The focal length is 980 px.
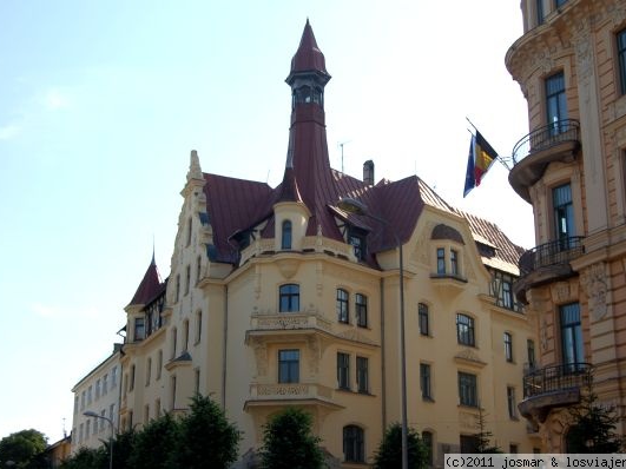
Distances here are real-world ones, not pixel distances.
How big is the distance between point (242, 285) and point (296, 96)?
42.6 feet

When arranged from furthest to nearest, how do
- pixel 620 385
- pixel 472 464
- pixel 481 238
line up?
1. pixel 481 238
2. pixel 472 464
3. pixel 620 385

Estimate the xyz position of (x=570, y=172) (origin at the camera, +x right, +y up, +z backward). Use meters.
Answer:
(8.21, 1.98, -31.37)

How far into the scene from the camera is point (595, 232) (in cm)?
2951

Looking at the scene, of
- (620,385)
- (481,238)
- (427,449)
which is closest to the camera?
(620,385)

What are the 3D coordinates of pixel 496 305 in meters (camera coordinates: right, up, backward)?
(10.82, -4.20, -57.84)

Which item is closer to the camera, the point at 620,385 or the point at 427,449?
the point at 620,385

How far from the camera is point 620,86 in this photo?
98.2 ft

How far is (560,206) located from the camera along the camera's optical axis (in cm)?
3189

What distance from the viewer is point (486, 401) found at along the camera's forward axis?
55125 mm

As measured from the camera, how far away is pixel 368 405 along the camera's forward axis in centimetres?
5033

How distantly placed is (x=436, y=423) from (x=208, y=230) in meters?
16.7

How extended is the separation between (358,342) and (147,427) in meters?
11.4

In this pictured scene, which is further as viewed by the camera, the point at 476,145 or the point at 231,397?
the point at 231,397

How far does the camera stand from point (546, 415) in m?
30.3

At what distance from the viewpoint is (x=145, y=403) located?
66.2m

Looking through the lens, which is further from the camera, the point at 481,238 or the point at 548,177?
the point at 481,238

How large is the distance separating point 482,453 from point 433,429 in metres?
17.5

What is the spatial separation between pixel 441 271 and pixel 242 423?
1395cm

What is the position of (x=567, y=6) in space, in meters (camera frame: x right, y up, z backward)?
(8.19, 7.34, -31.62)

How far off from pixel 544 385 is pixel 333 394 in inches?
769

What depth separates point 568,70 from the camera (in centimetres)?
3213

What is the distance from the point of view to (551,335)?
102 feet
